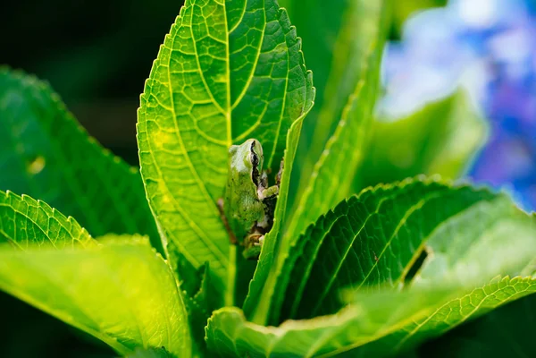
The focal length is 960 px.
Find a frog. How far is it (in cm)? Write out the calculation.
Pixel: (248, 198)
Endpoints: (248, 139), (248, 259)
Span in pixels = 259 - 139 = 120 px
Actual span: about 3.3 cm
Depth = focal length * actual span / span in pixels = 960 * 3.3 / 120 = 26.4 cm
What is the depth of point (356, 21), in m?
0.346
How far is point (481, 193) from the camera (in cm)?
29.2
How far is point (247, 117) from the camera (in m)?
0.259
